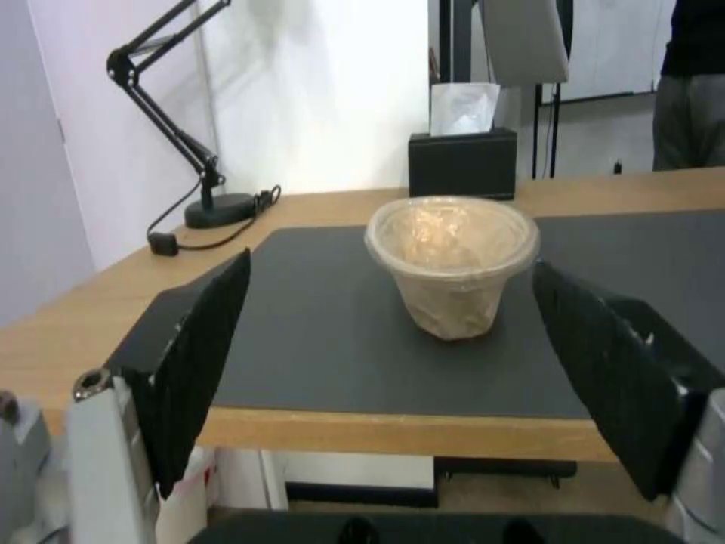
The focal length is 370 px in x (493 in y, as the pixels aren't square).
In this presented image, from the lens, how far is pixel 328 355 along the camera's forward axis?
0.328 metres

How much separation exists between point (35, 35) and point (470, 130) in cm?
101.6

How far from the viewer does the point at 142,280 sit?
1.699 ft

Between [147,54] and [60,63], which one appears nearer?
[147,54]

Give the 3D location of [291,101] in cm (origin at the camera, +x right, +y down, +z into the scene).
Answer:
(-16.5, -30.3, 85.7)

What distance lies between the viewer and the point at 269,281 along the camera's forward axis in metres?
0.469

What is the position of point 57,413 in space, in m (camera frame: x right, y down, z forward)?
(-0.254, 0.088, 0.303)

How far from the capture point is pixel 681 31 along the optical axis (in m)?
0.991

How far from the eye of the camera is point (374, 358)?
0.316 m

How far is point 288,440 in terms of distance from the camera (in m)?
0.279

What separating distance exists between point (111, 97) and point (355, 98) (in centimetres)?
60.0

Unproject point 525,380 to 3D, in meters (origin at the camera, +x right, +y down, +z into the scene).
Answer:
(0.122, 0.059, 0.272)

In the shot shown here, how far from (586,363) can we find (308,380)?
0.235 meters

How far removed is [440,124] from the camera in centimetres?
71.1

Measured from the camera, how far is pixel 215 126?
0.895 metres

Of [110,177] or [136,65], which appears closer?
[136,65]

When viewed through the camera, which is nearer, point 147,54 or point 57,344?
point 57,344

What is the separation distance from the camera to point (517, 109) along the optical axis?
258.8 cm

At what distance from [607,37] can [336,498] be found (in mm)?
2643

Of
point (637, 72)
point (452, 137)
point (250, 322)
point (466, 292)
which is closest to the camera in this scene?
point (466, 292)

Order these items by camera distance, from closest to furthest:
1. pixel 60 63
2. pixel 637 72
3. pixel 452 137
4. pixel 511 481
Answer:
1. pixel 452 137
2. pixel 60 63
3. pixel 511 481
4. pixel 637 72

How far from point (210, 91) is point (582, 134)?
2644 millimetres

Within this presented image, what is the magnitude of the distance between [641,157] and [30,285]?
3316 mm
